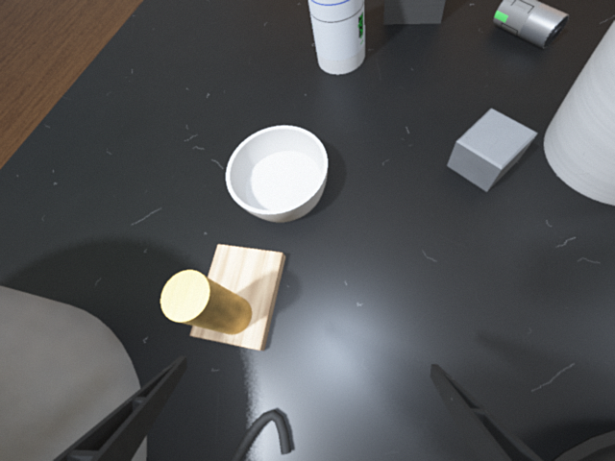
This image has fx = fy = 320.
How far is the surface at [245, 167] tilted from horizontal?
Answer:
~75 deg.
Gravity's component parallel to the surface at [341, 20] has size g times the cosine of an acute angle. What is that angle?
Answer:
~0 deg.
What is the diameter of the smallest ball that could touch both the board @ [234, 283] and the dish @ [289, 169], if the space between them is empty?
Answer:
~0.9 in.
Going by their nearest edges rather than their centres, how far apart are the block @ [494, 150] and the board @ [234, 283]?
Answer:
~5.6 in.
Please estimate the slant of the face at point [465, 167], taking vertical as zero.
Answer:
~0 deg.
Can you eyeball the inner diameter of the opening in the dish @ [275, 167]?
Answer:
~2.9 in.
